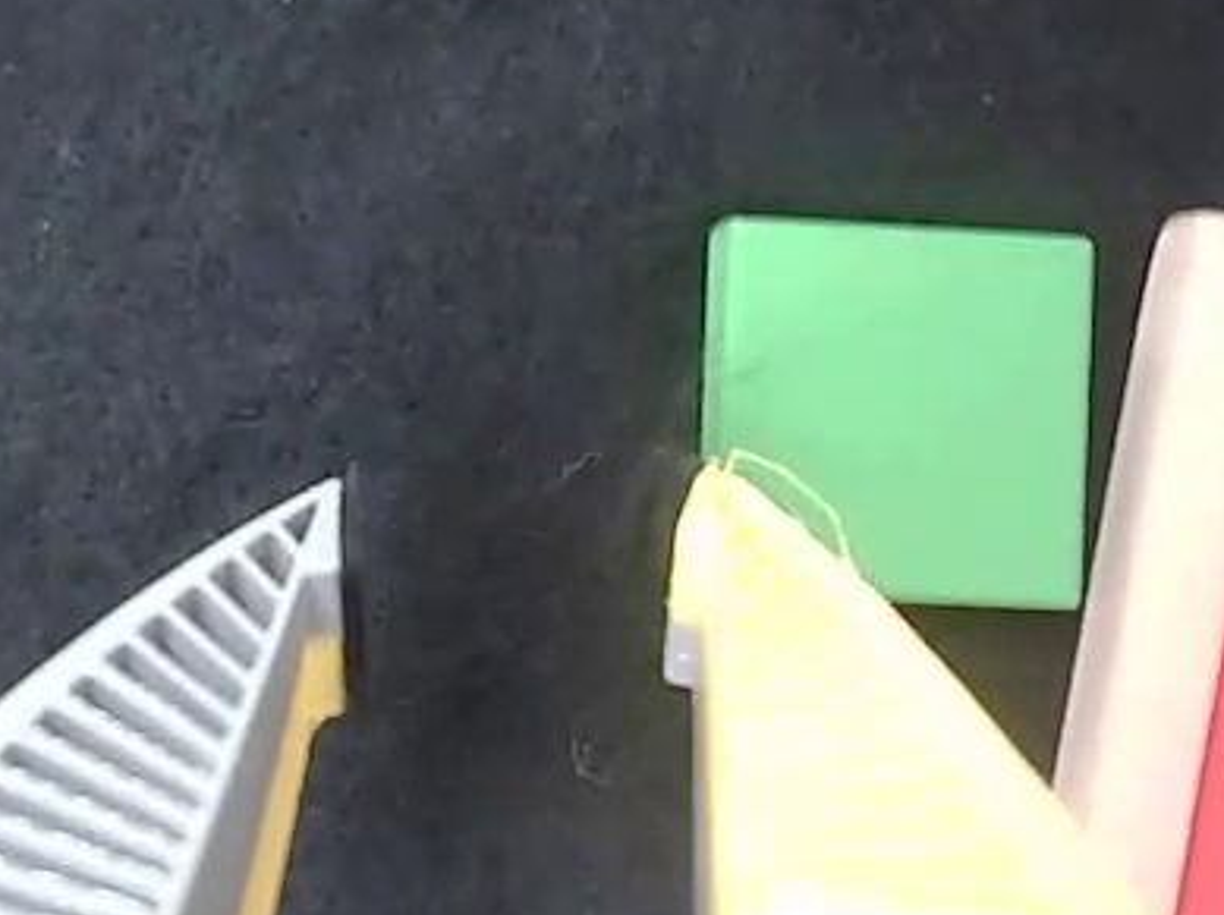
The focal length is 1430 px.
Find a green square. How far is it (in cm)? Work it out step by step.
Position in the image: (904, 407)
Edges: (699, 405), (1086, 421)
Apparent span = √((1086 - 699)² + (421 - 405)²) = 387 px
Physical span ≈ 3.5 cm
Distance = focal length · physical span / apparent span = 1430 · 3.5 / 387 = 12.9 cm
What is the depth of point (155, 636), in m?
0.11
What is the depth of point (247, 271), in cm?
13.8
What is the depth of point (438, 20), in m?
0.14
